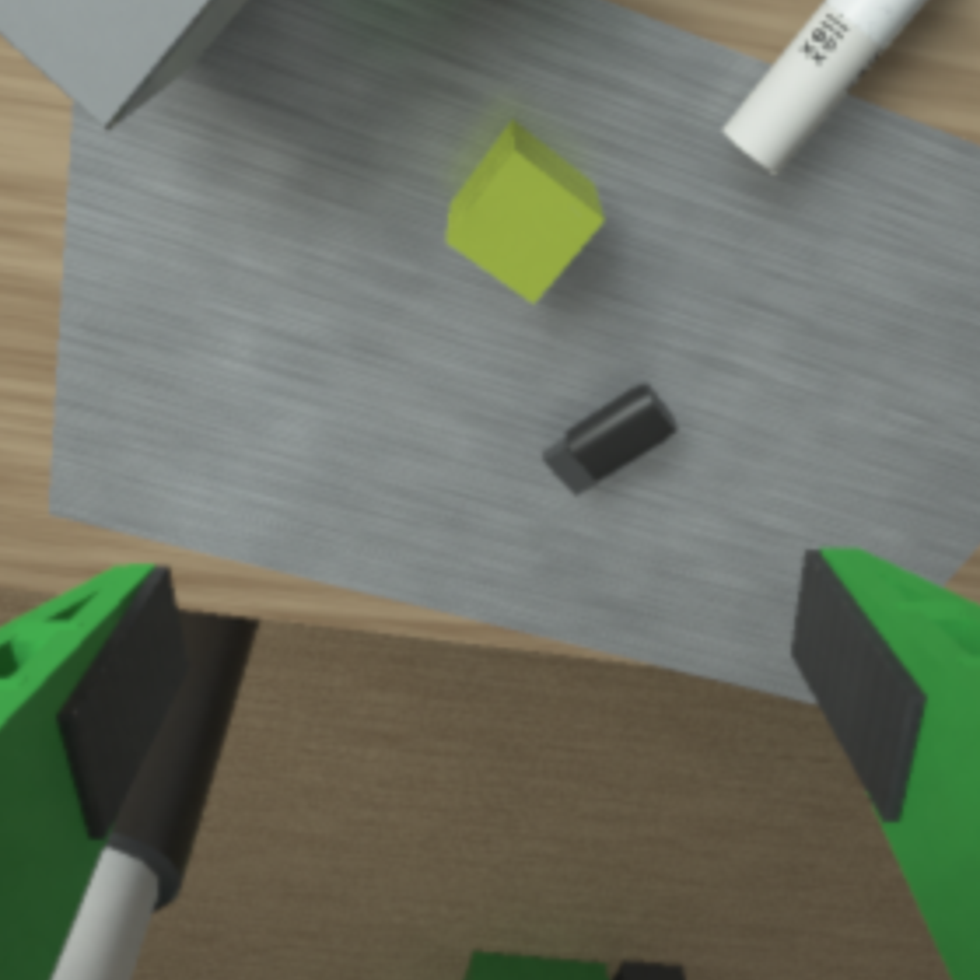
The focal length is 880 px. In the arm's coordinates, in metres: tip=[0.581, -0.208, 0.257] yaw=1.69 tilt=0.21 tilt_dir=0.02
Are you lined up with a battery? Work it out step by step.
Battery: at (848, 33)
Spot straight below the gripper: (491, 141)
Gap right in the picture: about 0.095 m
Gap up in the picture: about 0.032 m
Picture right, in the arm's axes = (cos(yaw), sin(yaw)) = (cos(1.69), sin(1.69)) = (-0.119, 0.993)
Picture up, in the arm's axes = (-sin(yaw), cos(yaw)) = (-0.993, -0.119)
Move = gap right * picture right + gap up * picture up = 0.095 * (-0.119, 0.993) + 0.032 * (-0.993, -0.119) = (-0.043, 0.091) m
Target = tip + move = (0.581, -0.208) + (-0.043, 0.091) = (0.538, -0.117) m
Length of the move = sqrt((-0.043)^2 + 0.091^2) = 0.101 m
Lined up (within 0.02 m)? 0.101 >= 0.02, so no
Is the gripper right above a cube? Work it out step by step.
Cube: at (523, 211)
Spot straight below the gripper: (491, 141)
Gap right in the picture: about 0.009 m
Gap up in the picture: about -0.010 m
Picture right, in the arm's axes = (cos(yaw), sin(yaw)) = (cos(1.69), sin(1.69)) = (-0.119, 0.993)
Picture up, in the arm's axes = (-sin(yaw), cos(yaw)) = (-0.993, -0.119)
Move = gap right * picture right + gap up * picture up = 0.009 * (-0.119, 0.993) + (-0.010) * (-0.993, -0.119) = (0.009, 0.010) m
Target = tip + move = (0.581, -0.208) + (0.009, 0.010) = (0.590, -0.198) m
Length of the move = sqrt(0.009^2 + 0.010^2) = 0.013 m
Lined up (within 0.02 m)? 0.013 < 0.02, so yes
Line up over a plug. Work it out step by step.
Plug: at (610, 439)
Spot straight below the gripper: (491, 141)
Gap right in the picture: about 0.041 m
Gap up in the picture: about -0.100 m
Picture right, in the arm's axes = (cos(yaw), sin(yaw)) = (cos(1.69), sin(1.69)) = (-0.119, 0.993)
Picture up, in the arm's axes = (-sin(yaw), cos(yaw)) = (-0.993, -0.119)
Move = gap right * picture right + gap up * picture up = 0.041 * (-0.119, 0.993) + (-0.100) * (-0.993, -0.119) = (0.094, 0.053) m
Target = tip + move = (0.581, -0.208) + (0.094, 0.053) = (0.675, -0.155) m
Length of the move = sqrt(0.094^2 + 0.053^2) = 0.108 m
Lined up before the move (within 0.02 m)? 0.108 >= 0.02, so no
